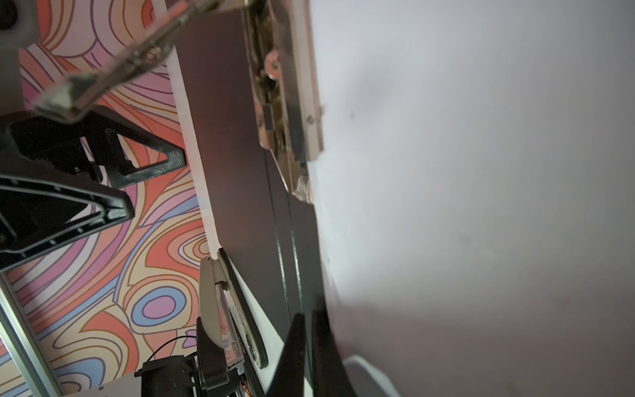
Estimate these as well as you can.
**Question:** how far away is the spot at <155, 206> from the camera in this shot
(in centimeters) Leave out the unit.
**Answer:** 54.2

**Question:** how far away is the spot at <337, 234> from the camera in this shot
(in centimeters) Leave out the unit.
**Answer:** 6.7

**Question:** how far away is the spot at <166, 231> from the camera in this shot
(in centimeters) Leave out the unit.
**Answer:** 56.2

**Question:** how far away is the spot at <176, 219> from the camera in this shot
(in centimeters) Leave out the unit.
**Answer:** 56.9

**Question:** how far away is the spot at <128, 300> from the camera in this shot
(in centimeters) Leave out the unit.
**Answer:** 54.4

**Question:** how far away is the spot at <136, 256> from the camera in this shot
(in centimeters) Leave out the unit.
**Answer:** 53.9

